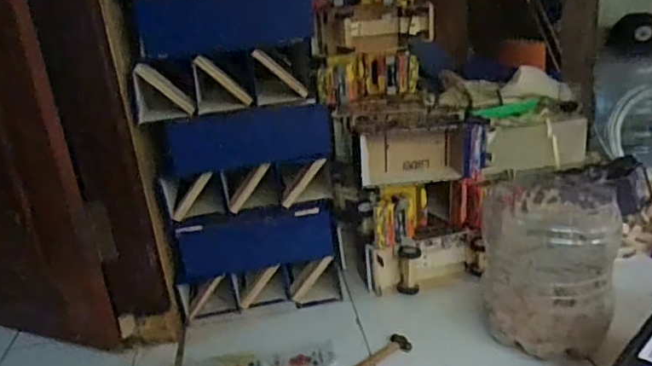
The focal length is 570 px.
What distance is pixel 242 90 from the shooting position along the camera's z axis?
1.168 metres

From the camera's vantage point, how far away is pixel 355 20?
1.468 metres

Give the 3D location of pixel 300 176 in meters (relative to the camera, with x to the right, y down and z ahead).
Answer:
(-0.057, -0.015, 1.265)

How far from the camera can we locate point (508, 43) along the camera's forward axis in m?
2.489

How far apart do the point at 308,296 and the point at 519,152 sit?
2.831 feet

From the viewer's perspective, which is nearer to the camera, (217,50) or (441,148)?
(217,50)

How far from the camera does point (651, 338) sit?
89.1 cm

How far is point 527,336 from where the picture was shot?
1.083 m

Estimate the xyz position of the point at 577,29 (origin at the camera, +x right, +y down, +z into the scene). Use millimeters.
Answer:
(856, -523, 1968)

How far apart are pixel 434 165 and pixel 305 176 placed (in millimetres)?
316

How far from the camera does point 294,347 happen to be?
1.167m

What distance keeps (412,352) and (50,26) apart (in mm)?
911

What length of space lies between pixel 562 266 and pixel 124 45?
0.898 meters

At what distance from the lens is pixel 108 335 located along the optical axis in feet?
3.906

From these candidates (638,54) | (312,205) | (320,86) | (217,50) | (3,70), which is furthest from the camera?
(638,54)

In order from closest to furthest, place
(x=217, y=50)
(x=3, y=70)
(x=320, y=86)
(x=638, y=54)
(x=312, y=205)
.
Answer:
(x=3, y=70) → (x=217, y=50) → (x=312, y=205) → (x=320, y=86) → (x=638, y=54)

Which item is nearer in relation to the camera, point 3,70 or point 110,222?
point 3,70

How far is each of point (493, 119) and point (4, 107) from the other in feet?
4.526

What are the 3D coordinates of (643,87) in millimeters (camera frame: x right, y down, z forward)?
(934, -282, 1710)

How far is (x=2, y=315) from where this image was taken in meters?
1.322

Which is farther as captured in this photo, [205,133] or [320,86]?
[320,86]

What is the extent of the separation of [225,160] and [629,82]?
130.5cm

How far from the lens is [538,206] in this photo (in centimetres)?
118.3
